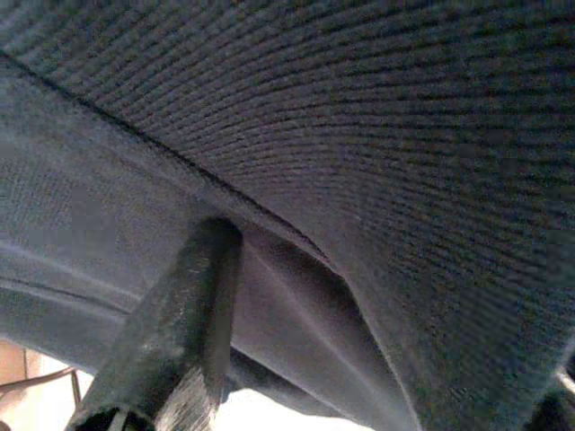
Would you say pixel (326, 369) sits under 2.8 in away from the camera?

No

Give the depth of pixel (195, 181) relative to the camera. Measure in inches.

It's roughly 2.8 in from the lens.

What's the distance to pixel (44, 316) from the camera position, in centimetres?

I'd say 15.9 cm.

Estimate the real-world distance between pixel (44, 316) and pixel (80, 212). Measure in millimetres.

My estimate is 89 mm.

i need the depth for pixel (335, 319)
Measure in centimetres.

I'd say 10.9 cm.

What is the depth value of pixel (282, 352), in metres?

Close to 0.135 m.

